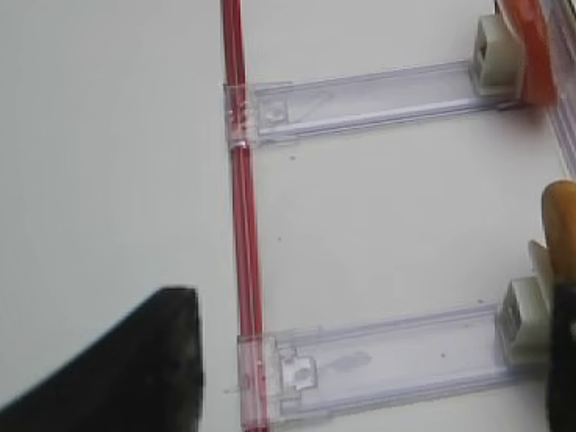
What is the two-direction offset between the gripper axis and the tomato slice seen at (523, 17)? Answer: Go 7.3 centimetres to the right and 0.3 centimetres up.
